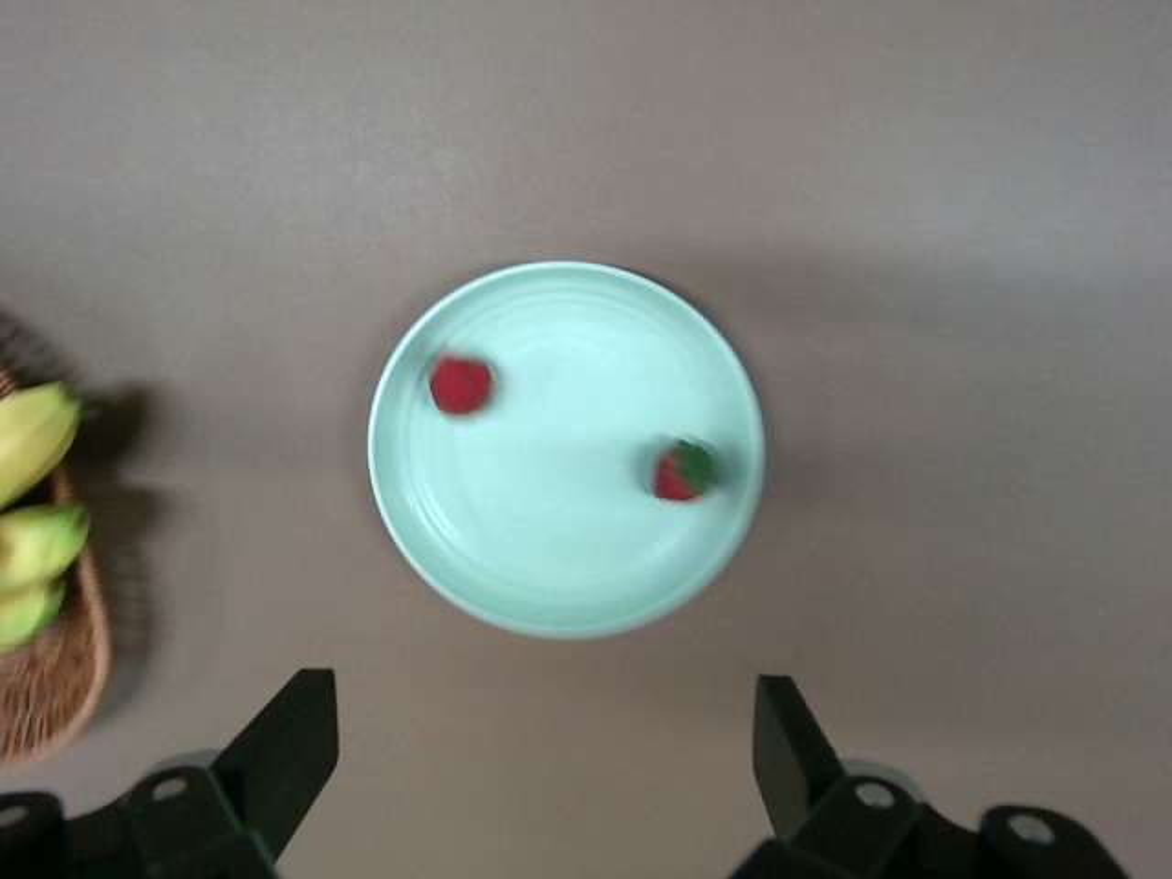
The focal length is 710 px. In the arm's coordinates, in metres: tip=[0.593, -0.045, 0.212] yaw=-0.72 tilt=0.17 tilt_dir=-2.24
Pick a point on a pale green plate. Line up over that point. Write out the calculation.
Pale green plate: at (550, 542)
Where the gripper would land: (568, 457)
Error right in the picture: about -0.012 m
Error up in the picture: about -0.049 m
Picture right, in the arm's axes = (cos(yaw), sin(yaw)) = (cos(-0.72), sin(-0.72)) = (0.752, -0.659)
Picture up, in the arm's axes = (-sin(yaw), cos(yaw)) = (0.659, 0.752)
Move = error right * picture right + error up * picture up = -0.012 * (0.752, -0.659) + (-0.049) * (0.659, 0.752) = (-0.041, -0.029) m
Goal = tip + move = (0.593, -0.045) + (-0.041, -0.029) = (0.552, -0.074) m
Length of the move = sqrt((-0.041)^2 + (-0.029)^2) = 0.050 m
Lined up to begin with (within 0.02 m)? 0.050 >= 0.02, so no
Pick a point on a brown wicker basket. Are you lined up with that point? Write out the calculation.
Brown wicker basket: at (57, 660)
Where the gripper would land: (568, 457)
Error right in the picture: about -0.301 m
Error up in the picture: about -0.116 m
Picture right, in the arm's axes = (cos(yaw), sin(yaw)) = (cos(-0.72), sin(-0.72)) = (0.752, -0.659)
Picture up, in the arm's axes = (-sin(yaw), cos(yaw)) = (0.659, 0.752)
Move = error right * picture right + error up * picture up = -0.301 * (0.752, -0.659) + (-0.116) * (0.659, 0.752) = (-0.303, 0.111) m
Goal = tip + move = (0.593, -0.045) + (-0.303, 0.111) = (0.290, 0.066) m
Length of the move = sqrt((-0.303)^2 + 0.111^2) = 0.323 m
Lined up (within 0.02 m)? 0.323 >= 0.02, so no
